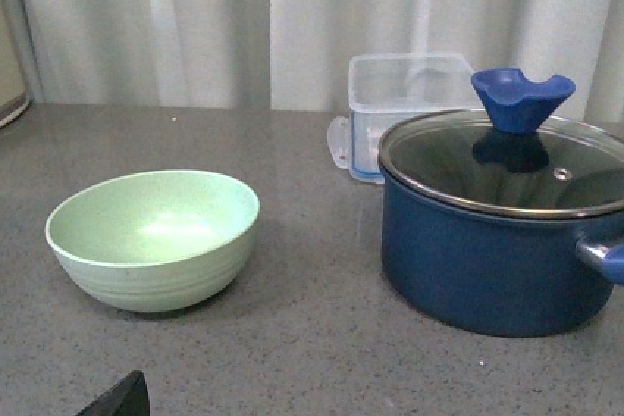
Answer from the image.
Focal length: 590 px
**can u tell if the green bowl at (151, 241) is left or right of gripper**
left

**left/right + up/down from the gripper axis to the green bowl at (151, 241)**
Left 0.139 meters, down 0.134 meters

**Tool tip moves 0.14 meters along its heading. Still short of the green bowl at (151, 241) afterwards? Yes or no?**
Yes

